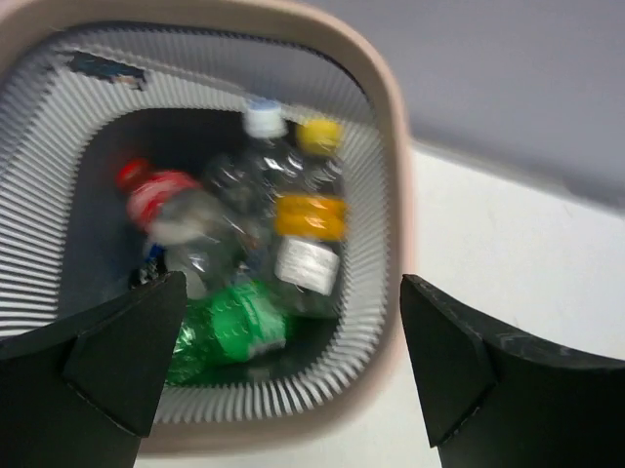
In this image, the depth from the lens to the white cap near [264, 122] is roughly 29.6cm.
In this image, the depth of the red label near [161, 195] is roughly 35.1cm.
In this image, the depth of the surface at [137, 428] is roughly 11.0cm.
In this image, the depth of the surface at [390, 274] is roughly 22.5cm.
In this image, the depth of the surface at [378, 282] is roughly 23.7cm.
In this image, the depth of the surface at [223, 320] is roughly 30.4cm.
